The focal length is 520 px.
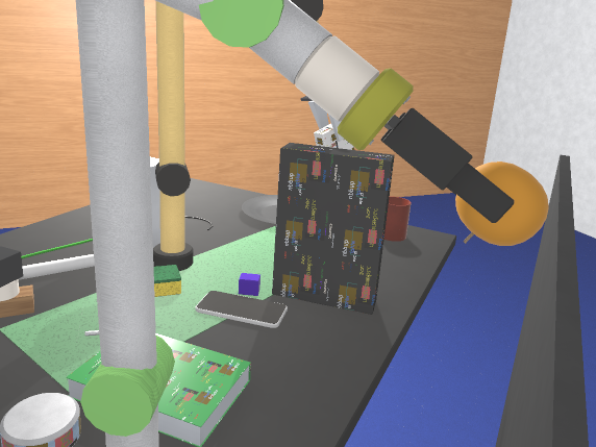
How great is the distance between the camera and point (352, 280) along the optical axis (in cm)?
93.0

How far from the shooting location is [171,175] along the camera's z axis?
972 millimetres

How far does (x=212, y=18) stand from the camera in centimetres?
38.0

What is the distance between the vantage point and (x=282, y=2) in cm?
37.9

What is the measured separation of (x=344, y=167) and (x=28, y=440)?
22.86 inches

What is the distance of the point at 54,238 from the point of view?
115.7 cm

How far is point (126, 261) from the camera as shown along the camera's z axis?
41.8 cm

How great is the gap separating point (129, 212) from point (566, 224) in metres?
0.604

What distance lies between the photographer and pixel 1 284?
81.6 centimetres

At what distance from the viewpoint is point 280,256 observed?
0.953 m

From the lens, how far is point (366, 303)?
3.076ft

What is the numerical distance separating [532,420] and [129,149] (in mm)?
435

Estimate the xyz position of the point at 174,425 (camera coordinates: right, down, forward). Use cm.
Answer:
(-14.8, 24.2, 62.9)

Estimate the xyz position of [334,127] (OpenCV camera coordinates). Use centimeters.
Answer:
(7.5, -19.5, 104.3)

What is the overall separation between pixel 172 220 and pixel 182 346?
1.080ft

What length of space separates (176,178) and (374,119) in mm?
665

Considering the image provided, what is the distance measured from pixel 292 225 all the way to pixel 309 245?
4.8cm

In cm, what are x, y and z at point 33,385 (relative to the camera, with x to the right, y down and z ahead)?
(-35.9, 21.9, 70.1)
